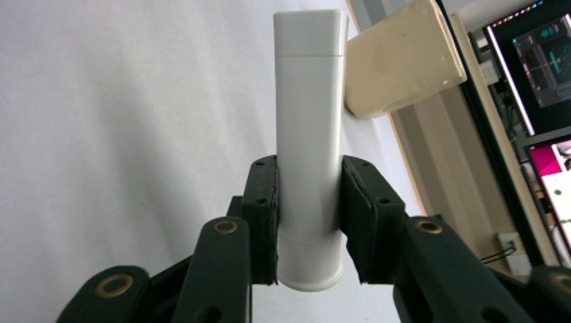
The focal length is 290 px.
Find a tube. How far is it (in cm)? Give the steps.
Location: (306, 135)
Edge pixels: (278, 150), (338, 150)
Apparent size = 338 - 278 = 60 px
Physical size: about 1.8 cm
Depth = focal length * physical size / apparent size = 290 * 1.8 / 60 = 8.7 cm
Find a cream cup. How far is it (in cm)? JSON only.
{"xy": [404, 61], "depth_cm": 26.9}
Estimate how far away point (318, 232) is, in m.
0.090
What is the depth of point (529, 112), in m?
1.532
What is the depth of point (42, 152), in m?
0.101
